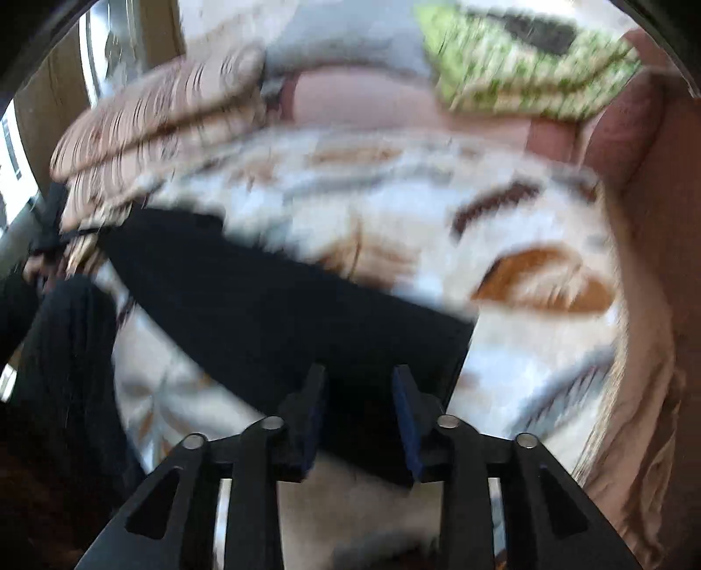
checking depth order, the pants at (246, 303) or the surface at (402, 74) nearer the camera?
pants at (246, 303)
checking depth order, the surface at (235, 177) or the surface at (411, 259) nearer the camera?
surface at (411, 259)
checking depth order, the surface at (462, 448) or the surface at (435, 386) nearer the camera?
surface at (462, 448)
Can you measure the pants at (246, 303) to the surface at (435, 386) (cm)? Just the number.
14.2
